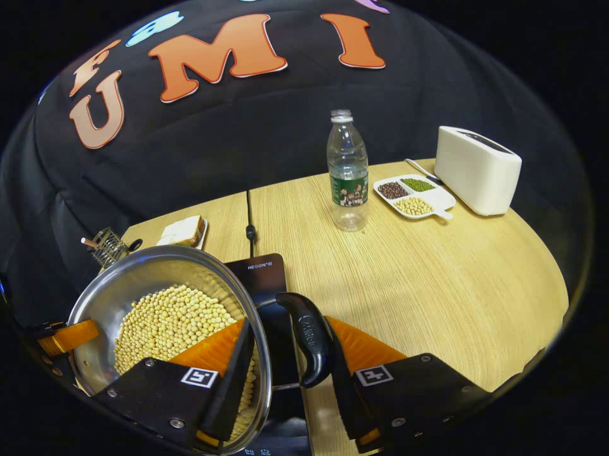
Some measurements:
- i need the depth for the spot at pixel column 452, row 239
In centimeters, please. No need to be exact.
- 28 centimetres
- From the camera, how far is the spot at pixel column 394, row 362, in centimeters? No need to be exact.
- 7 centimetres
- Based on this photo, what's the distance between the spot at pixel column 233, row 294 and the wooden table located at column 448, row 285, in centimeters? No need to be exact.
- 26 centimetres
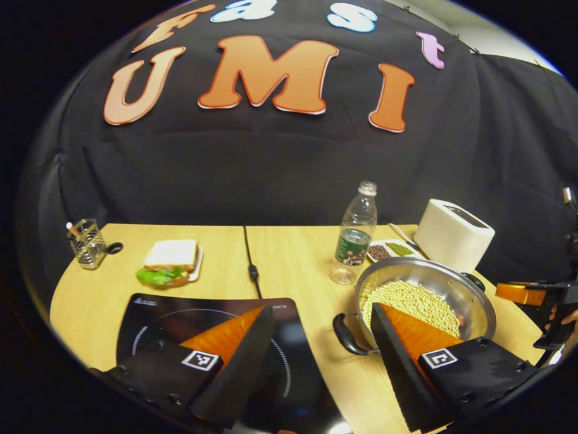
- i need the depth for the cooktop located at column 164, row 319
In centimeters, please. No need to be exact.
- 22 centimetres
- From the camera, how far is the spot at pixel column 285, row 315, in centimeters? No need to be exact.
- 27 centimetres
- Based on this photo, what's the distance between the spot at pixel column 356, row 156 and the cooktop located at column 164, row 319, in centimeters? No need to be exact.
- 66 centimetres
